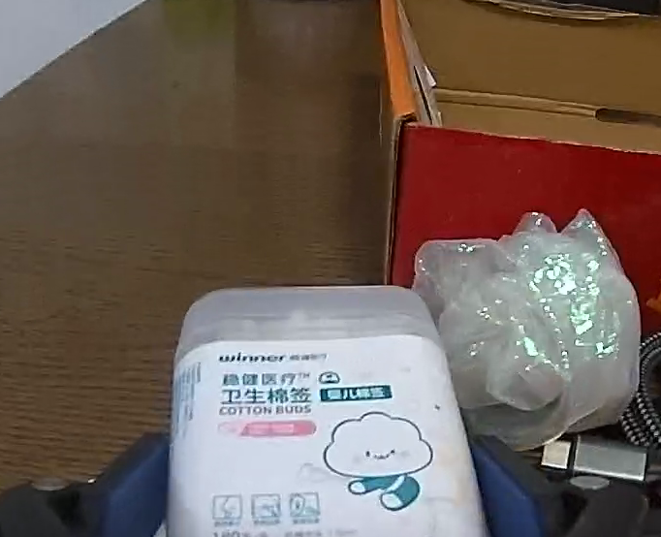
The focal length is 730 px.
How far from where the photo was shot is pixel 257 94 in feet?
1.381

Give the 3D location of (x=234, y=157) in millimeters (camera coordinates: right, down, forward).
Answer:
(-47, -54, 346)

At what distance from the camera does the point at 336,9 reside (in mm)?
611

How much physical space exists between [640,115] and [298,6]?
0.336 meters

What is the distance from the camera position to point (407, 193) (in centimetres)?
19.9

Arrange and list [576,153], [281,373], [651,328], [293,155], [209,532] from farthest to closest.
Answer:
[293,155] > [651,328] > [576,153] > [281,373] > [209,532]

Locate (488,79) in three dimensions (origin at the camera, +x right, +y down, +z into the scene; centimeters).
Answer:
(9.2, -10.9, 40.4)

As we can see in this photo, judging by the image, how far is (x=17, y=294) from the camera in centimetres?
24.5

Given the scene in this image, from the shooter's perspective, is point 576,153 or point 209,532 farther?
point 576,153

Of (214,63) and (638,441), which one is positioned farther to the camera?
(214,63)

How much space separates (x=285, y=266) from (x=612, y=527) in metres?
0.191

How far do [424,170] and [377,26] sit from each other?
41.3 centimetres

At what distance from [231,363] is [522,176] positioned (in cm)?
9.4

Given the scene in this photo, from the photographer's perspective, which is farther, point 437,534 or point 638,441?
point 638,441

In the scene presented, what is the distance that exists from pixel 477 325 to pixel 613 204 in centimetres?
6.1

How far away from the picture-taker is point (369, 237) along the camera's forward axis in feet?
0.937

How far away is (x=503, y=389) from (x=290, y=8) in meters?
0.529

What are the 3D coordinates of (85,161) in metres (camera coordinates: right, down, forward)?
(-0.120, -0.053, 0.339)

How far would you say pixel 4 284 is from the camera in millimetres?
251

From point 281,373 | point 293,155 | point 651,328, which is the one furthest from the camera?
point 293,155

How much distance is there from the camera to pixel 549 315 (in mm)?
163

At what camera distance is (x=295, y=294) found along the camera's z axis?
0.566ft

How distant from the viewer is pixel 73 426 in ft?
0.640
